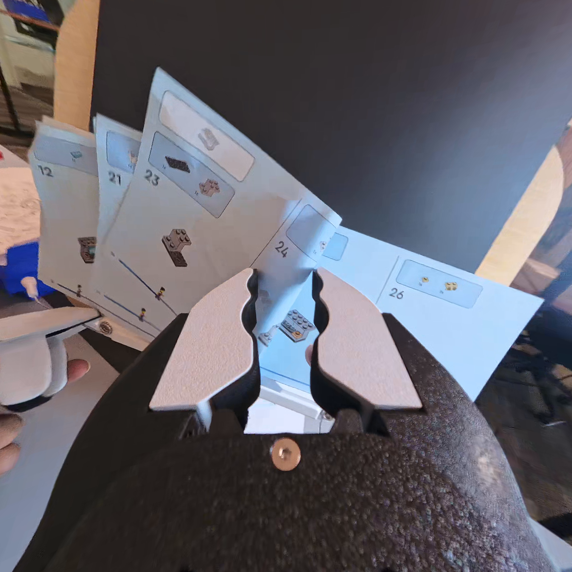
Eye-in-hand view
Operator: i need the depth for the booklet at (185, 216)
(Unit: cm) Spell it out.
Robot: fifteen centimetres
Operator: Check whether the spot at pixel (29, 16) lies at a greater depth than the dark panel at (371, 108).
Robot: yep
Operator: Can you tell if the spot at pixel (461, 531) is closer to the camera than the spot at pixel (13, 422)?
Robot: yep
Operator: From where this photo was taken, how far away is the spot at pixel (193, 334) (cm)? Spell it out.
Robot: eight centimetres
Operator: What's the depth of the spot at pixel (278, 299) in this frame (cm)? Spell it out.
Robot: fifteen centimetres
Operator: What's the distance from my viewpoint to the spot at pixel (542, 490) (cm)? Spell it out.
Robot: one hundred thirteen centimetres
